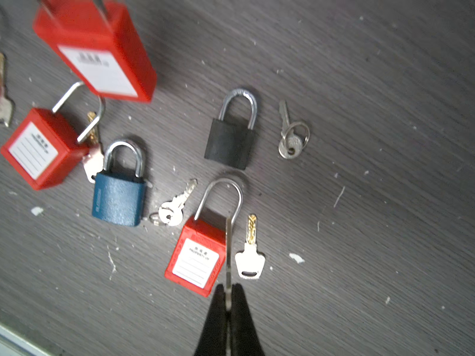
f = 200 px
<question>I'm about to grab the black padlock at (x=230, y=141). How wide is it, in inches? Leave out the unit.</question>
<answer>1.2</answer>
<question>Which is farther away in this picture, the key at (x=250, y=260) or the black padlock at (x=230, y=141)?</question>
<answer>key</answer>
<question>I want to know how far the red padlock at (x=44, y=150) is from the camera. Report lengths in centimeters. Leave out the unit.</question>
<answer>14.5</answer>
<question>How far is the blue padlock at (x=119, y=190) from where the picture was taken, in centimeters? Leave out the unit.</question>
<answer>15.2</answer>
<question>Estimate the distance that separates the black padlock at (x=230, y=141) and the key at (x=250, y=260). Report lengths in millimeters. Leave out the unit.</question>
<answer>93</answer>
